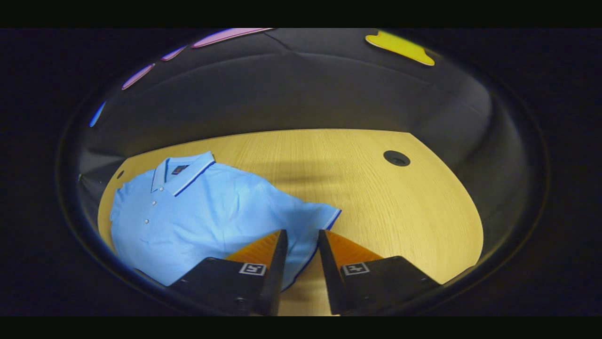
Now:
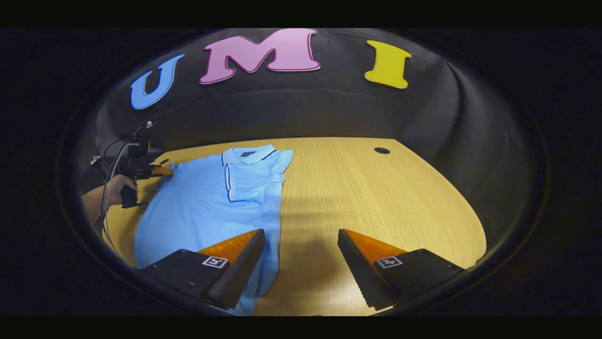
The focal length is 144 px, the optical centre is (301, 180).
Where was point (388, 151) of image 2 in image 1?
[407, 160]
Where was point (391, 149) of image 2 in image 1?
[408, 153]
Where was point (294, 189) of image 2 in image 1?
hidden
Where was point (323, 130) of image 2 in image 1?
[298, 119]
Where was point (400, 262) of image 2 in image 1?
on the gripper
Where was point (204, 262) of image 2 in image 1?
on the gripper
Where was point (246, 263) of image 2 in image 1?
on the gripper
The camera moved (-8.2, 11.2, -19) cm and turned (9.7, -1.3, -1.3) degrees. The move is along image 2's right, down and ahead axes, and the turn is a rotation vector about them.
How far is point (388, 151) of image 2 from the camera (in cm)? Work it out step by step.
Same point in image 1: (407, 160)
Lens distortion: too large to triangulate
Depth by eye ≈ 42.1 cm
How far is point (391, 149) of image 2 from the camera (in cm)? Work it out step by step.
Same point in image 1: (408, 153)
Lens distortion: too large to triangulate
Depth by eye ≈ 44.1 cm
